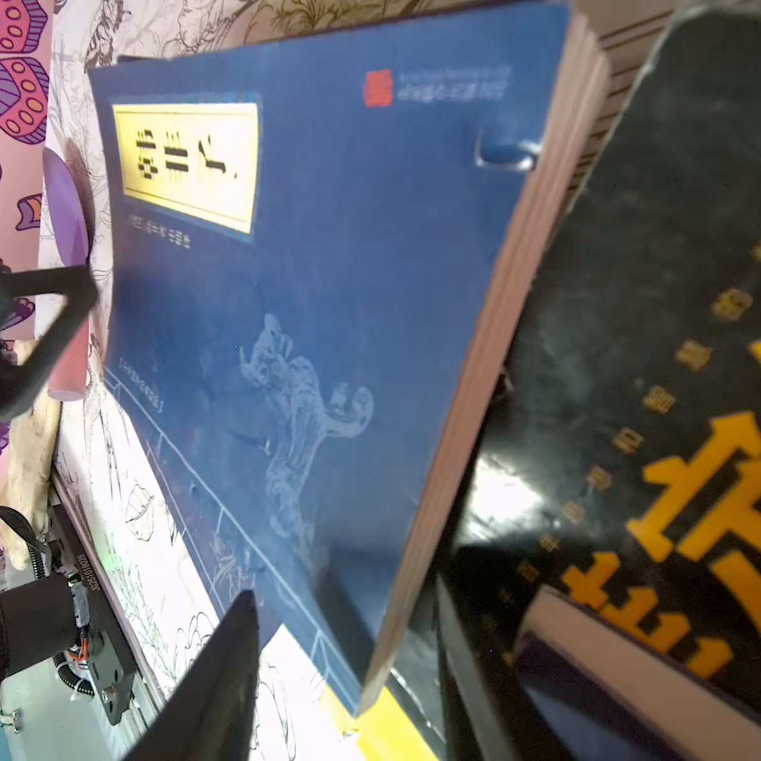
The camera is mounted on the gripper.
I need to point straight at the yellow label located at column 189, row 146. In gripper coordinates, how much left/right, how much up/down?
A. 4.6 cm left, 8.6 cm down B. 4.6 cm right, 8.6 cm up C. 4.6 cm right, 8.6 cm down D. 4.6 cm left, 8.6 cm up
D

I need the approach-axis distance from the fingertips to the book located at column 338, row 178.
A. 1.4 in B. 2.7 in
A

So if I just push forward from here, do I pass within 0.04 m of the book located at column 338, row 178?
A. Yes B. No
B

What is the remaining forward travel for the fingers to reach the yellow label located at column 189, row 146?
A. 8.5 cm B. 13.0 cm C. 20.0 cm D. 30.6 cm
A

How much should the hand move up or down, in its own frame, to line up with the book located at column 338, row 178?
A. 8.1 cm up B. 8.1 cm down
A

